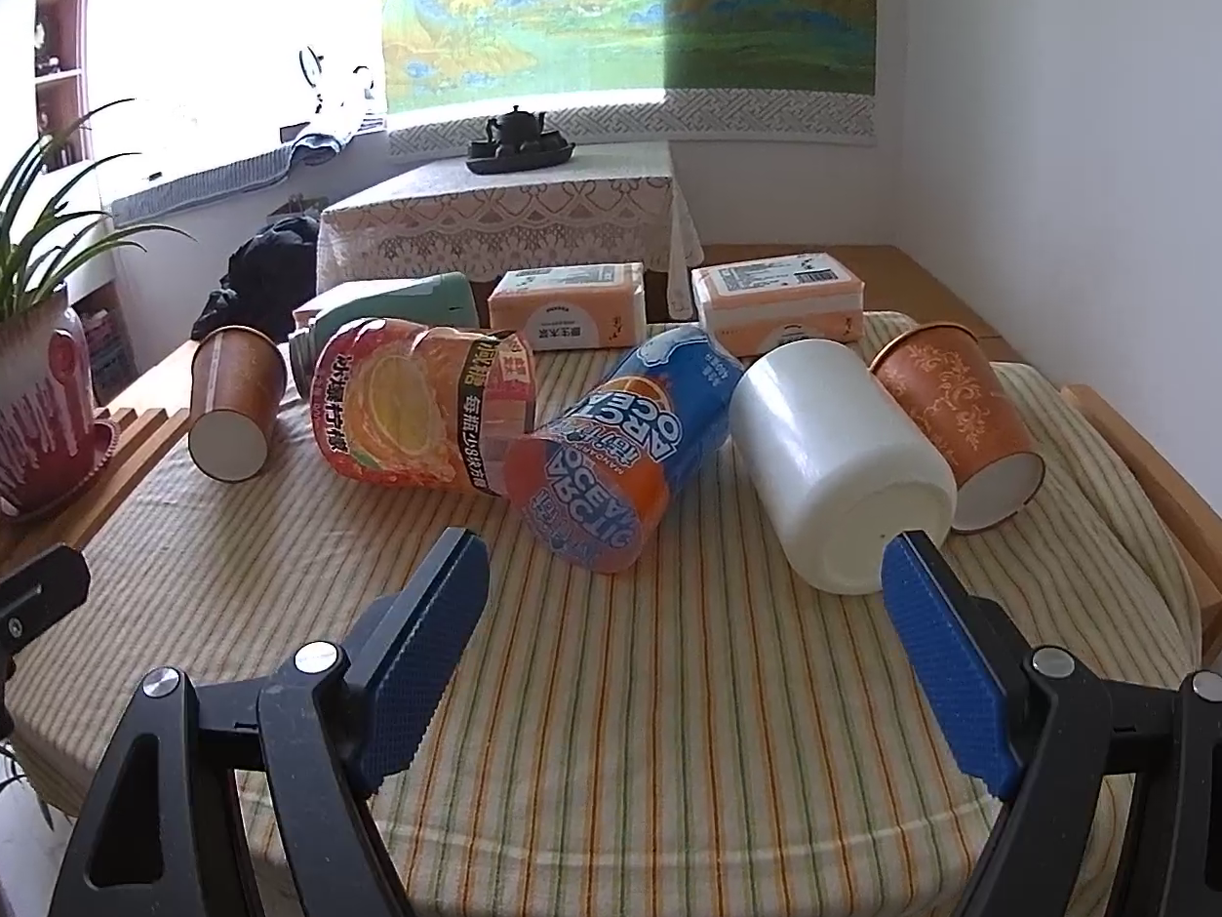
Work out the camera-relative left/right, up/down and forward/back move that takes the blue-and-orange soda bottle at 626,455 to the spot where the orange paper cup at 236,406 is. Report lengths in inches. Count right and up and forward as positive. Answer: (-9.2, +0.5, +1.8)
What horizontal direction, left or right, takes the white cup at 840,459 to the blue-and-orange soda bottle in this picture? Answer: left
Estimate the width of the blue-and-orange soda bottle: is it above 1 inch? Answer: Yes.
